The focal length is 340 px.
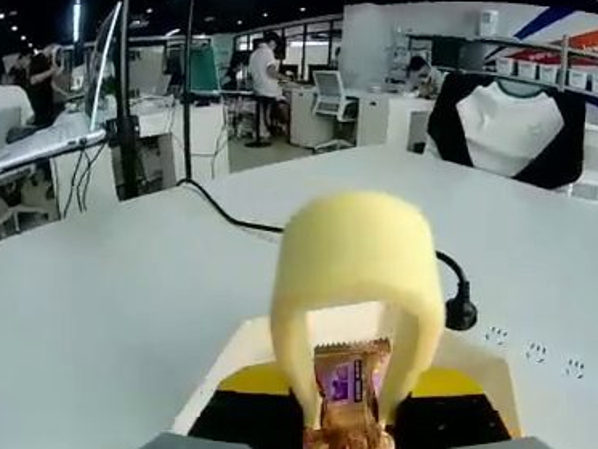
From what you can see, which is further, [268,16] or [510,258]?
[268,16]

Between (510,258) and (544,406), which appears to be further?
(510,258)

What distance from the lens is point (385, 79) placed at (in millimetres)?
5186

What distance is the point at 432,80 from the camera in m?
3.60

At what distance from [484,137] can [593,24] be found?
14.620 feet

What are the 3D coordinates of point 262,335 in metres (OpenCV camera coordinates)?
(-0.029, 0.082, 0.239)

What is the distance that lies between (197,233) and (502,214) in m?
0.49

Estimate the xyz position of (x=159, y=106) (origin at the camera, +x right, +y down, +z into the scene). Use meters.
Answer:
(-0.901, -0.719, 1.908)

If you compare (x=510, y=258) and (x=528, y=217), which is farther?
(x=528, y=217)

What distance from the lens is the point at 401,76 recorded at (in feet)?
16.61

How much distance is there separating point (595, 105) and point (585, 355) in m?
4.46

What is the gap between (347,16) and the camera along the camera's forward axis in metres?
4.83

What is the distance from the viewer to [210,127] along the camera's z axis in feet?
5.91

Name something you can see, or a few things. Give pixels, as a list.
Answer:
- wrapped snack [350, 444]

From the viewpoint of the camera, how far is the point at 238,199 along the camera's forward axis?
0.56m

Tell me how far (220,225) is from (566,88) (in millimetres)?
4558

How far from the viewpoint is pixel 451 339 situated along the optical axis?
21.7 cm

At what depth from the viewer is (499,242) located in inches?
16.11
